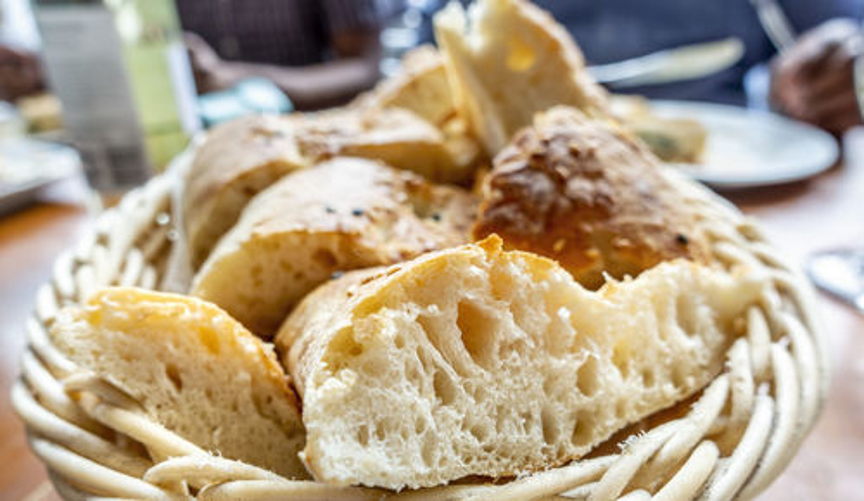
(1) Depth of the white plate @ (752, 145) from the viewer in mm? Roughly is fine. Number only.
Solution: 652
